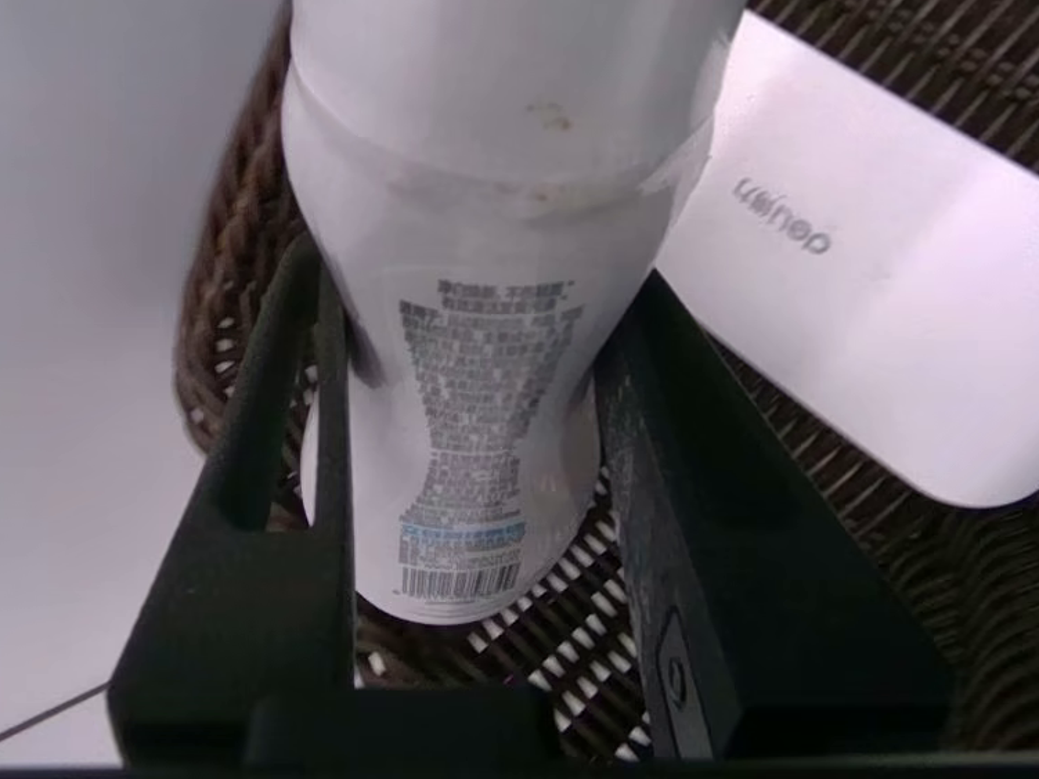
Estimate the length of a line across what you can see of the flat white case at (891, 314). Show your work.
Actual size ≈ 6.2 cm
Endpoints: (829, 425), (986, 147)
Apparent size = sqrt((986 - 829)^2 + (425 - 147)^2) = 319 px
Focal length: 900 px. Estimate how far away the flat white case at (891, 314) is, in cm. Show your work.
Distance = focal length * actual size / apparent size = 900 * 6.2 / 319 = 17.5 cm
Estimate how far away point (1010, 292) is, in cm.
16.3
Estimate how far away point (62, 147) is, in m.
0.199
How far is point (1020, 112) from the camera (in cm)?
18.5
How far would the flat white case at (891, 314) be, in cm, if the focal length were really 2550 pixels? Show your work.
Distance = focal length * actual size / apparent size = 2550 * 6.2 / 319 = 49.6 cm
